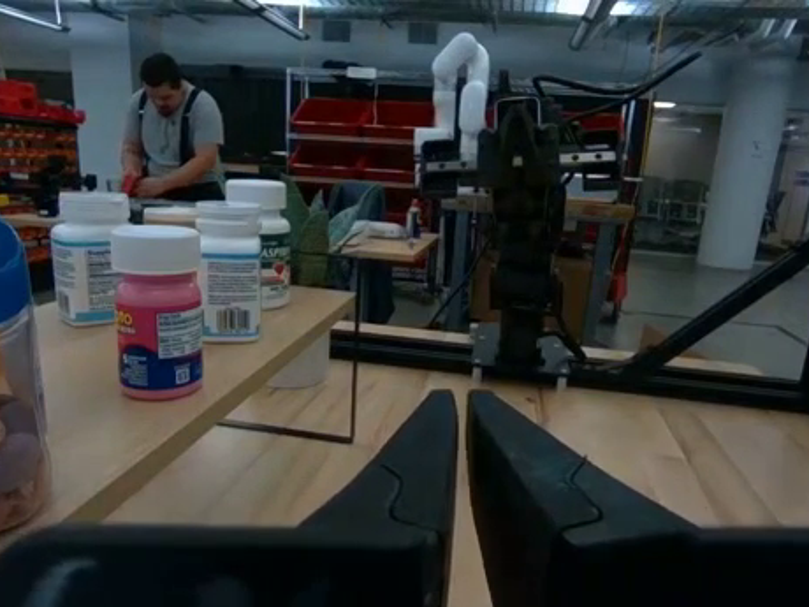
Compare the depth of the white-capped bottle @ (90, 210) and the pink bottle @ (153, 248). Which is farther? Reply in plain English. Ranking the white-capped bottle @ (90, 210) and the pink bottle @ (153, 248) by depth, the farther comes out as the white-capped bottle.
how long the pink bottle @ (153, 248) is? (in metres) Reply in plain English. End to end, the pink bottle @ (153, 248) spans about 0.079 m.
